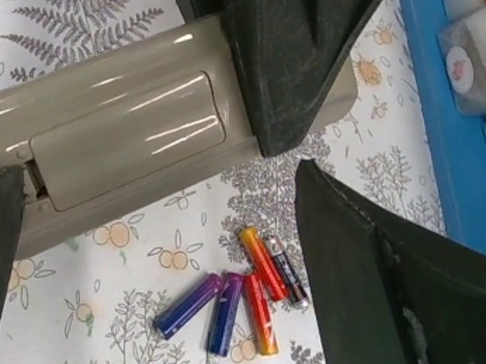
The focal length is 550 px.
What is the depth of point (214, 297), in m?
0.295
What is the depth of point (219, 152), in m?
0.171
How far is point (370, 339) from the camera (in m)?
0.096
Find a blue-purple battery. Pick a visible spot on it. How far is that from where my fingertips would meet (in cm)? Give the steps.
Where the fingertips would meet: pixel (158, 178), depth ≈ 14.9 cm
Blue-purple battery: pixel (226, 305), depth ≈ 29.3 cm
Ahead = object depth - fingertip depth = 29.3 - 14.9 = 14.4 cm
Right of the fingertips ≈ 3.5 cm
Down from the fingertips ≈ 8.6 cm
Distance = √(ahead² + right² + down²) = √(14.4² + 3.5² + 8.6²) = 17.1 cm
